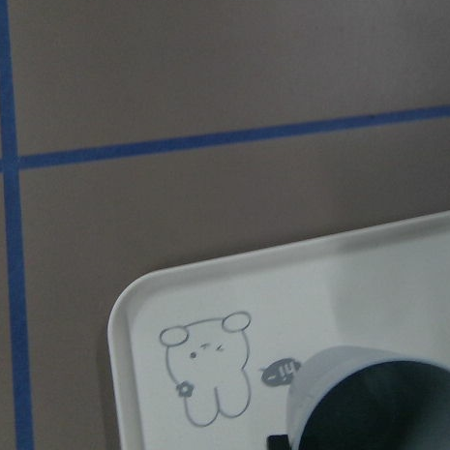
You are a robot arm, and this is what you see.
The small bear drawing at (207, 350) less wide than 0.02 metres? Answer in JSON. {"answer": false}
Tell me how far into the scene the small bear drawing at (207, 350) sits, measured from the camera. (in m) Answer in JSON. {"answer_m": 0.295}
